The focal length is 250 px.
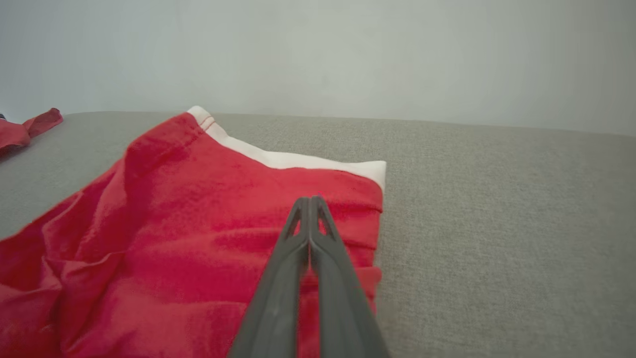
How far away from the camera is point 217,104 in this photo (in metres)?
0.538

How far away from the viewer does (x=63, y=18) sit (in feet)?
1.617

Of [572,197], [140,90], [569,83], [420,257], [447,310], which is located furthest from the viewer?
[140,90]

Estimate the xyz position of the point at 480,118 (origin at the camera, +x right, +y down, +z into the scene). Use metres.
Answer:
(0.284, -0.142, 0.425)

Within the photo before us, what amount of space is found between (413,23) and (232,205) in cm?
39.6

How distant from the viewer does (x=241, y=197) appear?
0.169 metres

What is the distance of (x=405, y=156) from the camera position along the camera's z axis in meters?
0.243

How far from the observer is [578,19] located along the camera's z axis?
31.0cm

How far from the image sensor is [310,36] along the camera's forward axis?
412 millimetres

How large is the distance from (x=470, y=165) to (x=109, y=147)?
42.9 centimetres

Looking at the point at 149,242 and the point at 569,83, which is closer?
the point at 149,242

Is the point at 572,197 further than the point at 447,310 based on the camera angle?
Yes

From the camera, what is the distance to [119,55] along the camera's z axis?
1.706ft

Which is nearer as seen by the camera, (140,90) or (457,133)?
(457,133)

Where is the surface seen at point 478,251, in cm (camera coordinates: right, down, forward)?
(10.3, 3.5, 15.6)

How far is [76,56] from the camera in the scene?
0.547m

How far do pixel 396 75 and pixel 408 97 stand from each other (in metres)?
0.045

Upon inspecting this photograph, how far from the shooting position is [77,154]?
30.7cm

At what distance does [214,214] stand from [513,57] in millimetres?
473

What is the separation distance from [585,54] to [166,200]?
56.6cm

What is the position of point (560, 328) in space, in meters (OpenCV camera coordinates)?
(0.126, 0.068, 0.120)

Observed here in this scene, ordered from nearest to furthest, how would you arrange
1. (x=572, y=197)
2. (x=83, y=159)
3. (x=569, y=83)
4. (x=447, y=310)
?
1. (x=447, y=310)
2. (x=572, y=197)
3. (x=83, y=159)
4. (x=569, y=83)

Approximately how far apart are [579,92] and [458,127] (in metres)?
0.263
